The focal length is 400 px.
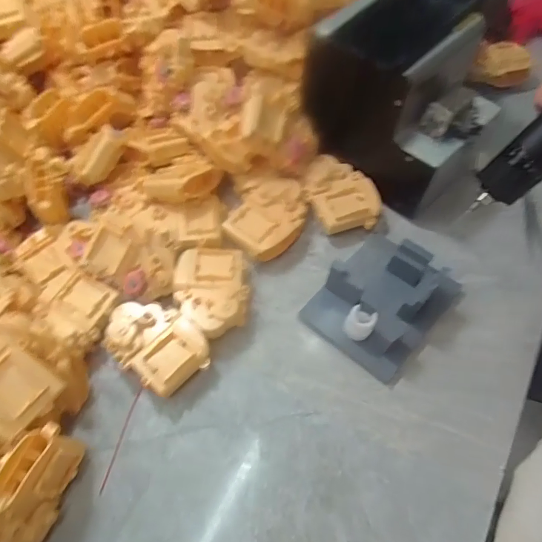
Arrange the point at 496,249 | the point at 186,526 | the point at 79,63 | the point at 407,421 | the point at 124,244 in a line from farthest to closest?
the point at 79,63 > the point at 496,249 > the point at 124,244 > the point at 407,421 > the point at 186,526

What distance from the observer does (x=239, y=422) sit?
0.356 metres

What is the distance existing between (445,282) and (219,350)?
24.5 cm

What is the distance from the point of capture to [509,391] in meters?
0.379

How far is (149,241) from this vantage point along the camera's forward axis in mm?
401

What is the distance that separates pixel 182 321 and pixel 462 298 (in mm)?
289

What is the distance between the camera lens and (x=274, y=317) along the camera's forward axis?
0.411 meters

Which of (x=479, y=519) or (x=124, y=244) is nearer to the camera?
(x=479, y=519)

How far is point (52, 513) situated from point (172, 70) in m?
0.470

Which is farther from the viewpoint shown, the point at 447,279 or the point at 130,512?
the point at 447,279

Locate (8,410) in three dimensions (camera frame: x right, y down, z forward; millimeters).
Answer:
(-201, 107, 278)

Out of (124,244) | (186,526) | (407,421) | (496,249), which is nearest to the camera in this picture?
(186,526)

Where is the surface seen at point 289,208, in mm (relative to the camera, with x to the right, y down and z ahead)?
(19, -67, 453)

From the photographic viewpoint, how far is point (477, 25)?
1.411ft

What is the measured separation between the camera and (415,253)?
1.318ft

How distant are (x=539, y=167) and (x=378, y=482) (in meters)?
0.267

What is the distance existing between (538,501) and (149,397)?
0.328 meters

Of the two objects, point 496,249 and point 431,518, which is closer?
point 431,518

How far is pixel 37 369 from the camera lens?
0.295 meters

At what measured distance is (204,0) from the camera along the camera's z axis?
0.531 metres

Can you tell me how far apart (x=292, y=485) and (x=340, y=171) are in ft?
1.117

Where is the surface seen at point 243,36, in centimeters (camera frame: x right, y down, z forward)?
(-3.8, -28.8, 52.7)

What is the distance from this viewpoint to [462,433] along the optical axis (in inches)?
14.03
